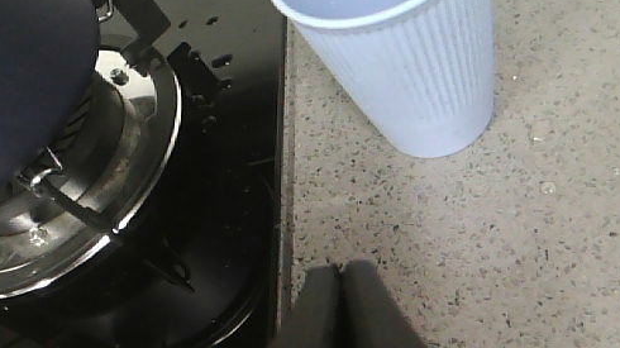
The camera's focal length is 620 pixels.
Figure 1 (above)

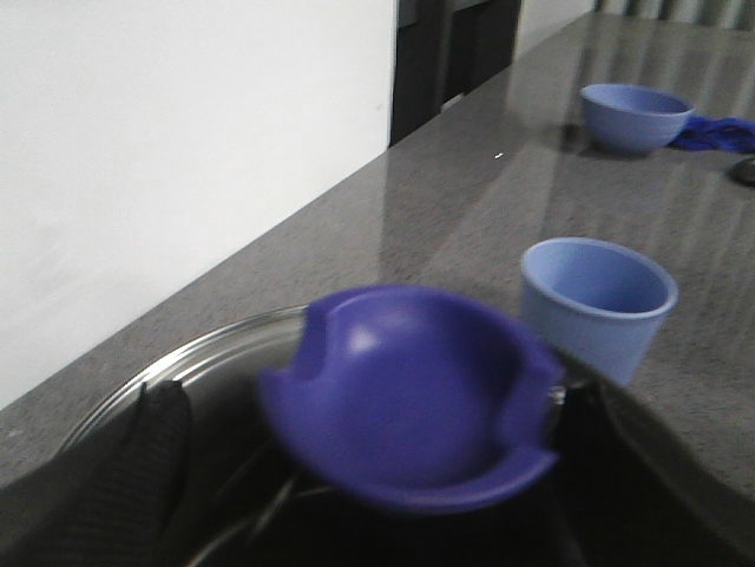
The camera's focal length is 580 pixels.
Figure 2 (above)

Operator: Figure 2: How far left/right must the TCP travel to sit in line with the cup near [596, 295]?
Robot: Something like 0.137m right.
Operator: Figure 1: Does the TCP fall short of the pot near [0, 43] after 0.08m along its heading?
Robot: yes
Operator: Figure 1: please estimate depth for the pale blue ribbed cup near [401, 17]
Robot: The pale blue ribbed cup near [401, 17] sits about 0.204m away.
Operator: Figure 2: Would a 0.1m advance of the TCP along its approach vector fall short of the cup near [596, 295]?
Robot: yes
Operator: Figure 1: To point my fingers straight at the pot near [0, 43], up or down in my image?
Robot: Shift up, then it points at the pot near [0, 43].
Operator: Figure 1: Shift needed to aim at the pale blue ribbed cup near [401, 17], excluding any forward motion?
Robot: The offset is 0.019m right and 0.038m up.
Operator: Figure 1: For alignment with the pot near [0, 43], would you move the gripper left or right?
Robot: For the pot near [0, 43], it's left.
